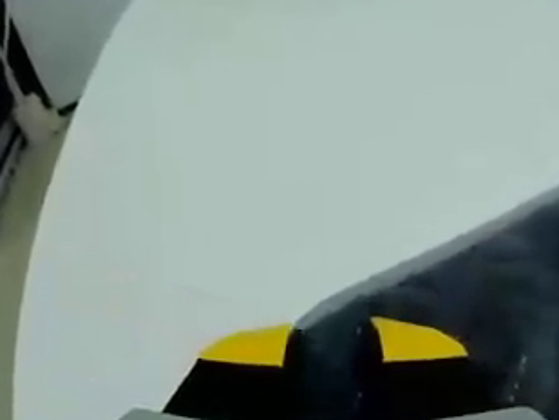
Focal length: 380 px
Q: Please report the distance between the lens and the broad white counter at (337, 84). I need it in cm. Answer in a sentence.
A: The broad white counter at (337, 84) appears at a camera distance of 23.8 cm.
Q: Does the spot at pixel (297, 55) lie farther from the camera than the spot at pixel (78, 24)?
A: Nope
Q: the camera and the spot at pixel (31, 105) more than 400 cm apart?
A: Nope
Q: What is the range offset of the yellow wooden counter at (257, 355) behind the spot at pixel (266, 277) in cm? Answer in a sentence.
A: I can't spot any yellow wooden counter.
